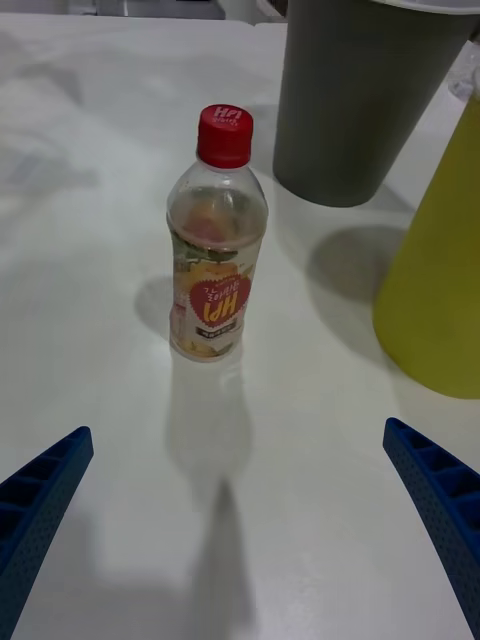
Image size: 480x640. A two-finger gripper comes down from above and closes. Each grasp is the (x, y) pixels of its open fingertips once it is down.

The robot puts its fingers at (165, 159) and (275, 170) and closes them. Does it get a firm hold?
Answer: Yes

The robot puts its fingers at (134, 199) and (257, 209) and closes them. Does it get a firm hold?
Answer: No

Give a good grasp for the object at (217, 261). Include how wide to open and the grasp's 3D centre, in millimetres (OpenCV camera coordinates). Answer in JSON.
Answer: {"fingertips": [[155, 176], [288, 182]], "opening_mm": 78, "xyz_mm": [-7, -83, 228]}

